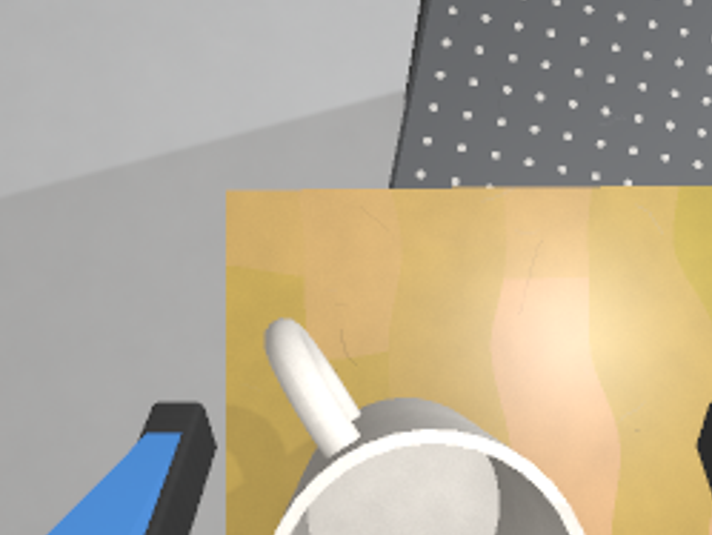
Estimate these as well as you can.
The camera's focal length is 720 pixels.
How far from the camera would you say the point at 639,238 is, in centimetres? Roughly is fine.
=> I'd say 26 cm.
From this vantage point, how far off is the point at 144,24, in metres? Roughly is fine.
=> 1.16 m.
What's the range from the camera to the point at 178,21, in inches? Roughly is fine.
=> Looks like 46 in.
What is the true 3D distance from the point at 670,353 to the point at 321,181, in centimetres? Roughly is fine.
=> About 91 cm, straight-line.
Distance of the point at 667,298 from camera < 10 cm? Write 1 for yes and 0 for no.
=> 0
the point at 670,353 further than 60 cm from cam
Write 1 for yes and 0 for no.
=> 0
